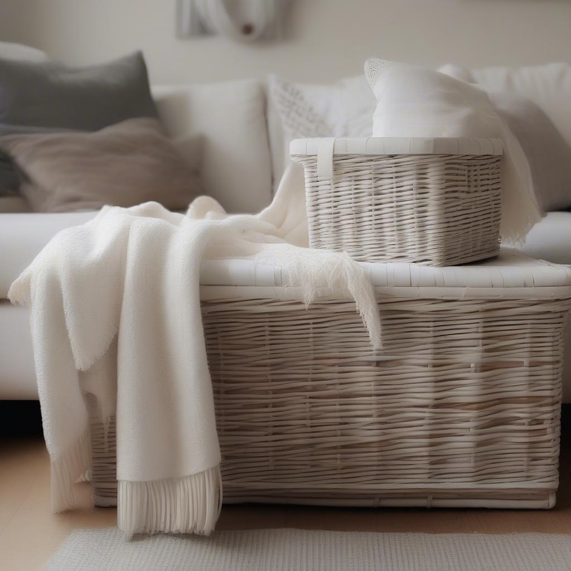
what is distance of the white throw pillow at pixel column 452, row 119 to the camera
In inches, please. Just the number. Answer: 69.3
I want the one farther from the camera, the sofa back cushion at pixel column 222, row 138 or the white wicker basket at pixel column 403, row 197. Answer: sofa back cushion
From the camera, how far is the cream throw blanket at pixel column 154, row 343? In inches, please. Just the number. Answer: 64.1
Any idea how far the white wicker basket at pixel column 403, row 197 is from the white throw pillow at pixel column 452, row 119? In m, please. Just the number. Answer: 0.179
